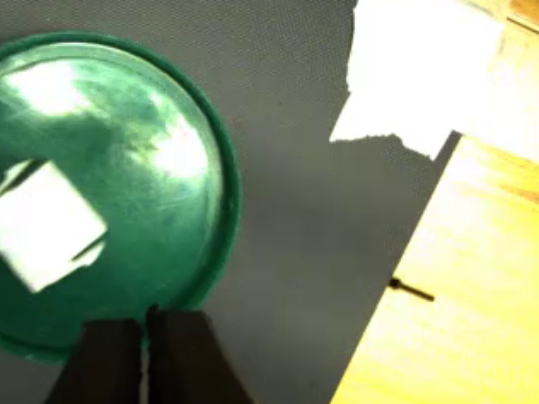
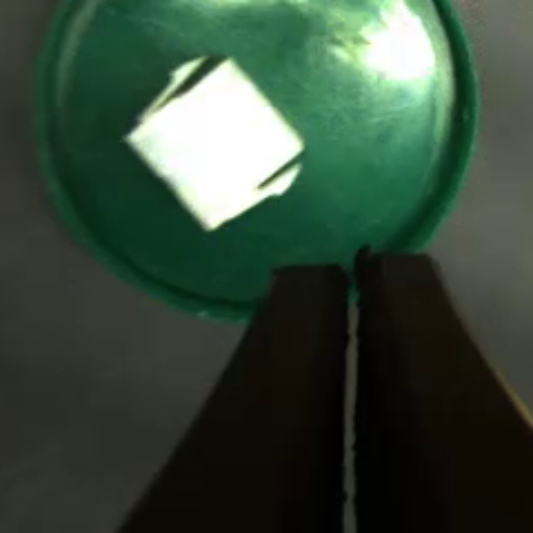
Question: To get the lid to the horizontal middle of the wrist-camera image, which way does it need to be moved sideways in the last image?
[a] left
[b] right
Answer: [a] left

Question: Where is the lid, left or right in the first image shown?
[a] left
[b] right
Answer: [a] left

